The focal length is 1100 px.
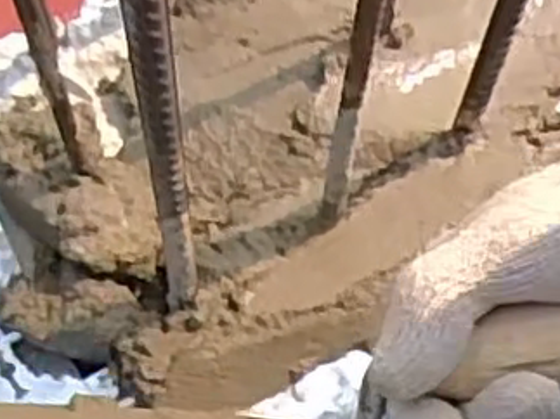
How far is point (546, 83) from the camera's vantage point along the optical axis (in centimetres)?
62.3

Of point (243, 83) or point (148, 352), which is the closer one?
point (148, 352)

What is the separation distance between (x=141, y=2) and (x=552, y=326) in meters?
0.18

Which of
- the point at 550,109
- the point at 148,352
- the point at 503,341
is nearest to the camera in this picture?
the point at 503,341

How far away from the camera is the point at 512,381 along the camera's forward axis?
0.36m

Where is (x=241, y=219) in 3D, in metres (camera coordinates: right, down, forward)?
(-0.020, 0.005, 0.574)

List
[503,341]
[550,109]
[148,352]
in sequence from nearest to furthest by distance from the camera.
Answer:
[503,341]
[148,352]
[550,109]

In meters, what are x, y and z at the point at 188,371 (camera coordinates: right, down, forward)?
(-0.044, 0.077, 0.521)

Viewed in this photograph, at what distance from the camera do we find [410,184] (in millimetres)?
575

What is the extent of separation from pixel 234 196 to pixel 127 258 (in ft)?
0.24

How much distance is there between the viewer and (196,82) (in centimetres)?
62.3

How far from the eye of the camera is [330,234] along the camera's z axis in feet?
1.82

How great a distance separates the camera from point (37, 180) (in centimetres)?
56.0

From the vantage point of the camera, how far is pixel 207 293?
1.717 ft

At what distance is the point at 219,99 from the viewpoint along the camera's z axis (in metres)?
0.62

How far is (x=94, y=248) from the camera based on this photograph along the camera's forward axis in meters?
0.53

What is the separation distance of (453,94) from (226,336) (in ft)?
0.61

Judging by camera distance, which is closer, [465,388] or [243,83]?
[465,388]

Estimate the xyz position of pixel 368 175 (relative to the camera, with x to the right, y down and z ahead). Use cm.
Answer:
(4.7, -1.8, 59.0)

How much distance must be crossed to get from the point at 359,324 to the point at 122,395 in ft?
0.40

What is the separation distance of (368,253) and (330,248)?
19mm

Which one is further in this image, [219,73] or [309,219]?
[219,73]

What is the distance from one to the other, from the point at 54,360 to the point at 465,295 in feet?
0.87
